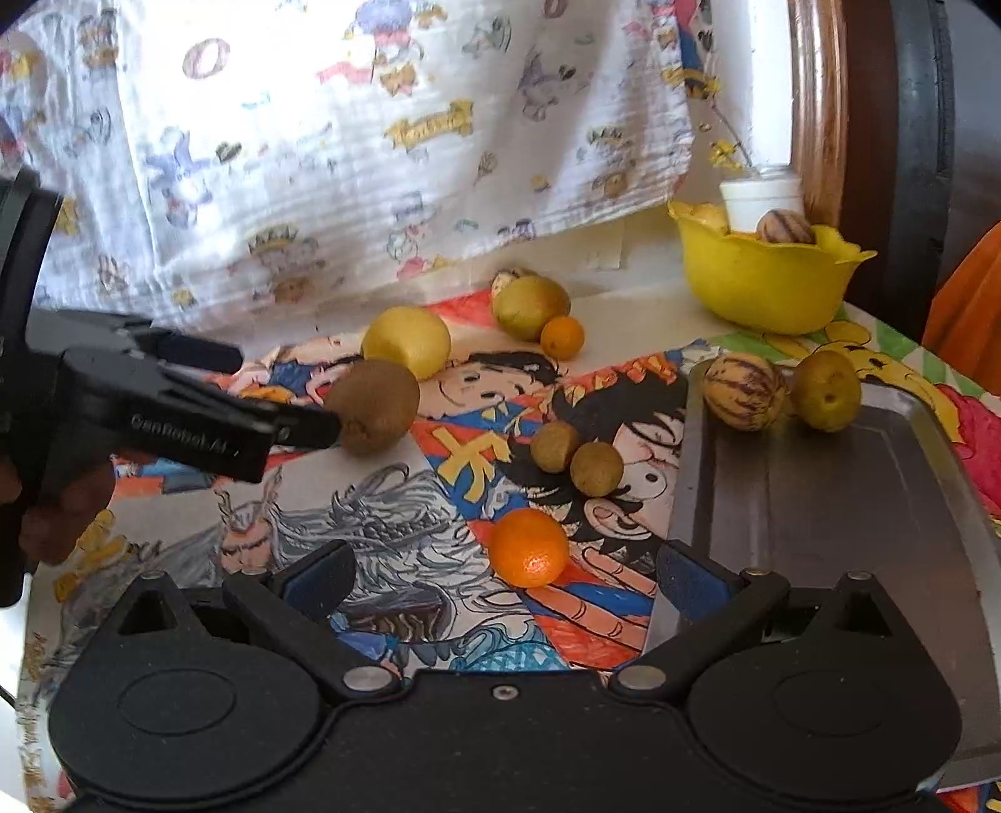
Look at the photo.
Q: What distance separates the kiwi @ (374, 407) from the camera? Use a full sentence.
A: The kiwi @ (374, 407) appears at a camera distance of 23.8 cm.
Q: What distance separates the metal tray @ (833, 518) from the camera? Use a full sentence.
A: The metal tray @ (833, 518) appears at a camera distance of 19.8 cm.
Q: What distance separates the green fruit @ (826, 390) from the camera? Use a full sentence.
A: The green fruit @ (826, 390) appears at a camera distance of 23.2 cm.
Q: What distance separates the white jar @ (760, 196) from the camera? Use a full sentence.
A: The white jar @ (760, 196) appears at a camera distance of 32.6 cm.
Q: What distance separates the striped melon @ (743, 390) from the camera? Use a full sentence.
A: The striped melon @ (743, 390) appears at a camera distance of 24.3 cm.
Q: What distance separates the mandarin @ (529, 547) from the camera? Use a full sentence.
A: The mandarin @ (529, 547) appears at a camera distance of 17.8 cm.
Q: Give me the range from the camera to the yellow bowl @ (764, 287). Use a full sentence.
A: The camera is separated from the yellow bowl @ (764, 287) by 34.3 cm.
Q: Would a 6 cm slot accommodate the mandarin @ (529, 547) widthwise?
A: Yes
